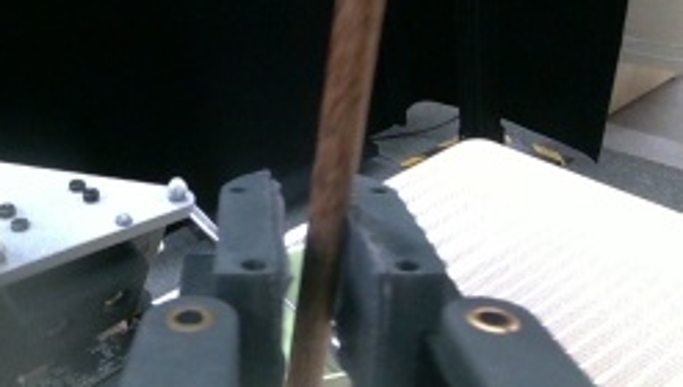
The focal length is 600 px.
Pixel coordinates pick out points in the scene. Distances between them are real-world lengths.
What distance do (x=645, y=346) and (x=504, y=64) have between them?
1.311m

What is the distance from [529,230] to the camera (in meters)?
0.530

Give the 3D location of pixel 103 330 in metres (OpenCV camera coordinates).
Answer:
(-0.075, 0.043, 0.180)

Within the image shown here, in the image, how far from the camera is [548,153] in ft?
5.781

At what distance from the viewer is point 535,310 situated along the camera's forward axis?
17.86 inches

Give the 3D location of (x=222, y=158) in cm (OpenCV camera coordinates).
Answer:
(-30.1, -8.7, 148.4)

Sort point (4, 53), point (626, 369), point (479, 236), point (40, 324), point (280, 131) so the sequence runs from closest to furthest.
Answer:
point (40, 324) → point (626, 369) → point (479, 236) → point (4, 53) → point (280, 131)

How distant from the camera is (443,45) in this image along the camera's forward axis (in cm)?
173.5

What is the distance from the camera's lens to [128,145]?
1.308 meters

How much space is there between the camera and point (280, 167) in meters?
1.618

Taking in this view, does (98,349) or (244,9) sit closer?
(98,349)

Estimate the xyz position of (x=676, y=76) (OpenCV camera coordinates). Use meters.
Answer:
(1.070, -0.384, 2.121)

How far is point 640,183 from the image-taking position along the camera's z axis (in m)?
1.687

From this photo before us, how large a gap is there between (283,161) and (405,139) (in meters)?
0.433

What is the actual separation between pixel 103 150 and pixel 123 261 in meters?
1.193

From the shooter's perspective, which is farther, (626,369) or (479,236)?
(479,236)

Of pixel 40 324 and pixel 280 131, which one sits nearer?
pixel 40 324

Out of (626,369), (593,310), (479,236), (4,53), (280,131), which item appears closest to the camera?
(626,369)

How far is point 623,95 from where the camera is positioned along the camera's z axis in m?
2.000

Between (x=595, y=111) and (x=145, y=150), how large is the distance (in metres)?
1.043

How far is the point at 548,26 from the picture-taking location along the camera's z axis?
1473mm

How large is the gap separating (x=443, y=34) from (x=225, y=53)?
2.135 feet

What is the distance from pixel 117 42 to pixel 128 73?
0.071 m
